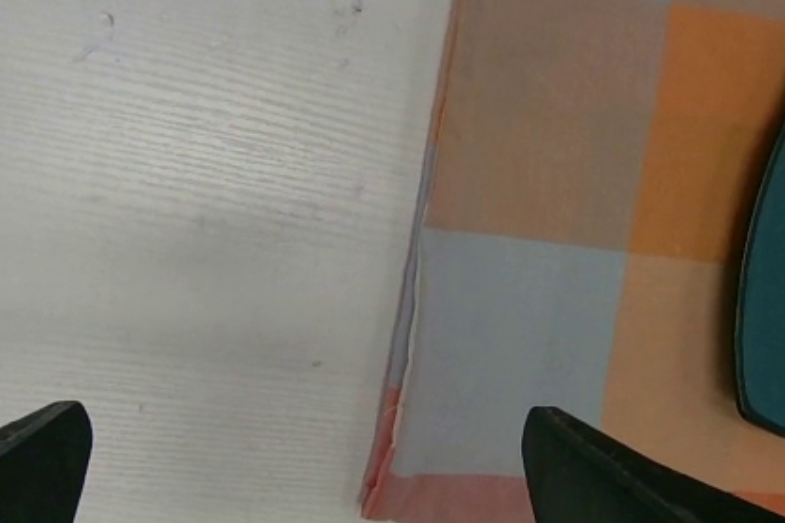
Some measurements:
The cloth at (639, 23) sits 25.0 centimetres from the gripper's fingertips.
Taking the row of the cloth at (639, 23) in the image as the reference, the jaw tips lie below it.
